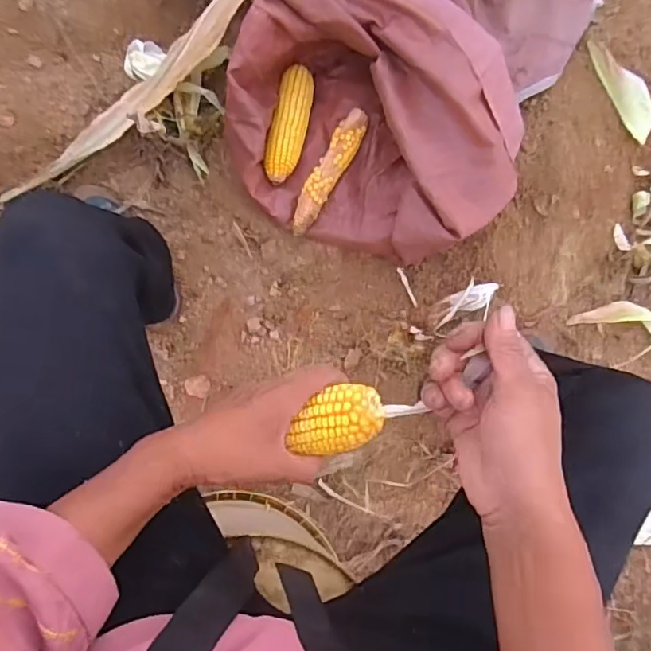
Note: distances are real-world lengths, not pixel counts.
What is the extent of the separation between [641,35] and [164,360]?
0.99 meters

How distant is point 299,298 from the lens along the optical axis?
0.87m

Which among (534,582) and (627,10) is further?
(627,10)

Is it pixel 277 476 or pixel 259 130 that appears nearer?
pixel 277 476

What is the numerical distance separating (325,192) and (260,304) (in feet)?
0.64

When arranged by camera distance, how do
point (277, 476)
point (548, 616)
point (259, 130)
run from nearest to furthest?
point (548, 616) < point (277, 476) < point (259, 130)

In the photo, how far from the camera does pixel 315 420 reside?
1.331 ft

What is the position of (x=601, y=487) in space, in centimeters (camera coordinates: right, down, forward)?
(21.7, 12.8, 44.3)

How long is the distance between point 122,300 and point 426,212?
47.9 centimetres

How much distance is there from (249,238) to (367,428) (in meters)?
0.52

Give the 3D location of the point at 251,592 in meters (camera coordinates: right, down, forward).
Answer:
(-0.053, 0.191, 0.403)

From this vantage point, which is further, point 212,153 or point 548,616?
point 212,153

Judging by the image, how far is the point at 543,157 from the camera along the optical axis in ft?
2.90

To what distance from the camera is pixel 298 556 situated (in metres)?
0.51

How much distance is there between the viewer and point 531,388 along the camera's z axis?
1.009 ft

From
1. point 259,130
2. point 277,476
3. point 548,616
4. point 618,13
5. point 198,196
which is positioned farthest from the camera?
point 618,13

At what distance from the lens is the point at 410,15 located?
0.71m

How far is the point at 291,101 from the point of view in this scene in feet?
2.73

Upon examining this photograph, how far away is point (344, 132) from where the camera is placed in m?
0.84

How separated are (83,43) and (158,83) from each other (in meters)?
0.13

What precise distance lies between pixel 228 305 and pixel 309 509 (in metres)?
0.34

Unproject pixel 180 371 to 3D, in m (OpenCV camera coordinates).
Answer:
(-0.220, 0.069, 0.853)

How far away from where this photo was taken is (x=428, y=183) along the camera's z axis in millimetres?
752
